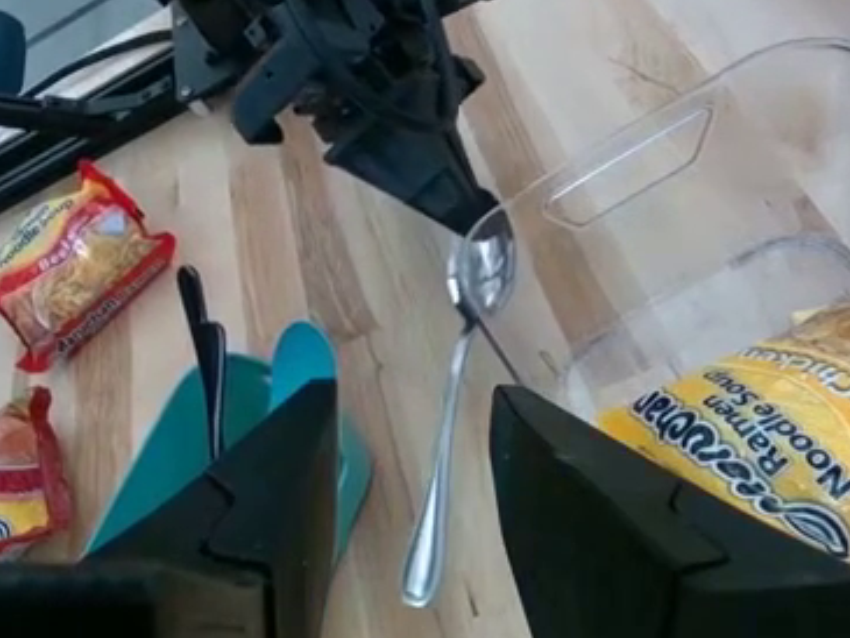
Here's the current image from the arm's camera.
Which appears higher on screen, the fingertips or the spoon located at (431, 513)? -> the fingertips
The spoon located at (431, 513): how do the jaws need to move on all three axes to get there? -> 0.029 m to the right, 0.169 m down, 0.198 m forward
